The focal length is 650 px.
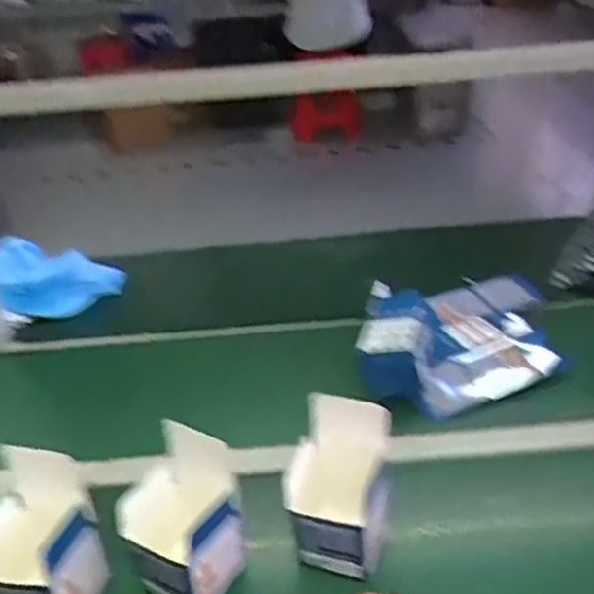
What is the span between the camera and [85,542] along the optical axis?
0.670m

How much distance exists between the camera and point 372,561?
0.684 meters

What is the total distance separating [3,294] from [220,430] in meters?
0.405

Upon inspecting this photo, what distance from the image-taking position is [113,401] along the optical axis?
1072 millimetres

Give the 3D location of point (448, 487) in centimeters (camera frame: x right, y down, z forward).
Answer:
(20.0, 25.2, 86.0)

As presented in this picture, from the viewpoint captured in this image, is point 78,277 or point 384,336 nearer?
point 384,336

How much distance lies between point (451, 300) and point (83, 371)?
0.608 meters

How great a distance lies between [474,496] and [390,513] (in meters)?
0.114

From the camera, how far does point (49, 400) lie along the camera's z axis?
1071 millimetres

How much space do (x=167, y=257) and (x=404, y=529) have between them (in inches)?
26.62

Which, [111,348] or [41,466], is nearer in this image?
[41,466]

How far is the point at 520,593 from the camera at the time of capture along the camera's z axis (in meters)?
0.864

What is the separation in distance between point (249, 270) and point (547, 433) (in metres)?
0.643

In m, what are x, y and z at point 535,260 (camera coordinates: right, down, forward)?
(0.508, -0.079, 1.393)

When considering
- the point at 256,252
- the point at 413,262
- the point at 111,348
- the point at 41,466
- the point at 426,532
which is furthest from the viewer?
the point at 413,262

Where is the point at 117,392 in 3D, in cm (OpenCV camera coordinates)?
(-29.5, 15.6, 106.6)

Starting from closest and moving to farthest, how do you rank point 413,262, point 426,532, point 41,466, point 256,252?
point 41,466, point 426,532, point 256,252, point 413,262

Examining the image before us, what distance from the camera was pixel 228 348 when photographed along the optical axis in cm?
100.0

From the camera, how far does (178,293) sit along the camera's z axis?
4.212 ft

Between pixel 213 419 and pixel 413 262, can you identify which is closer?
pixel 213 419

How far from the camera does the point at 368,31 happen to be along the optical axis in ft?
7.941

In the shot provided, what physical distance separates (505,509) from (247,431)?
41.6 centimetres

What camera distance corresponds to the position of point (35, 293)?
1045 millimetres
